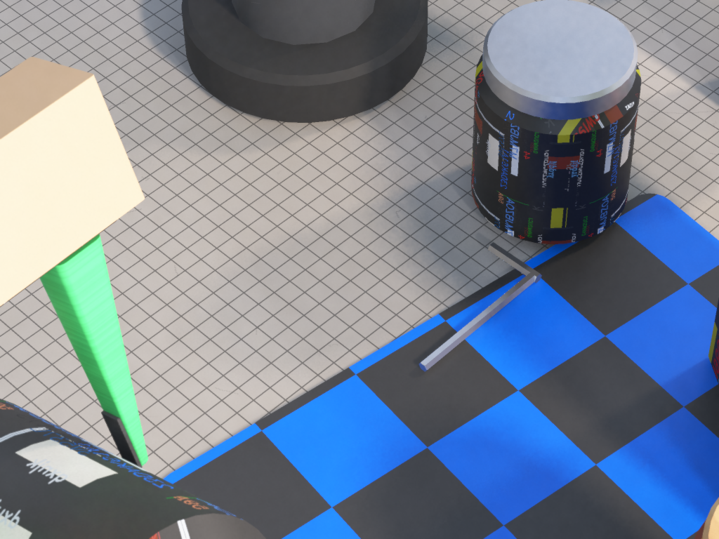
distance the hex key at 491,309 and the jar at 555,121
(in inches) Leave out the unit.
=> 3.9
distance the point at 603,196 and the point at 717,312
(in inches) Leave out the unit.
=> 3.6
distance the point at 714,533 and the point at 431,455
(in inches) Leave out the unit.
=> 9.2
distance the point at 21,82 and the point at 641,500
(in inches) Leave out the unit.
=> 16.5
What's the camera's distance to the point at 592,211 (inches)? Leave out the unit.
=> 39.5
